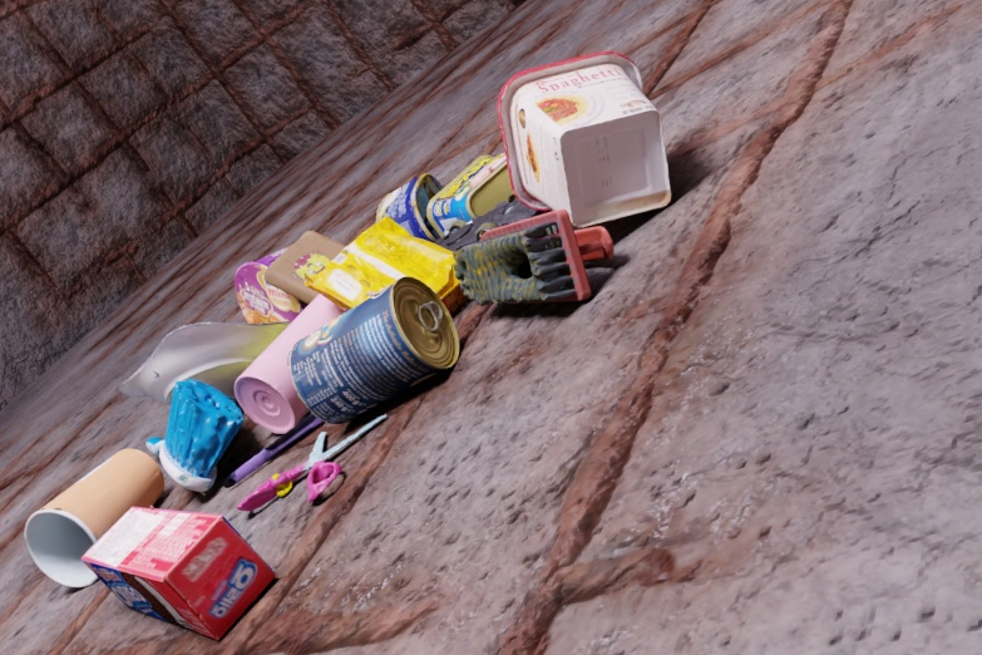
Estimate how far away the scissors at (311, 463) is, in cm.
84.3
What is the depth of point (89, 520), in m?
0.99
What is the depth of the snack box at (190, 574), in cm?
78.7
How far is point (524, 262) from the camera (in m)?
0.81
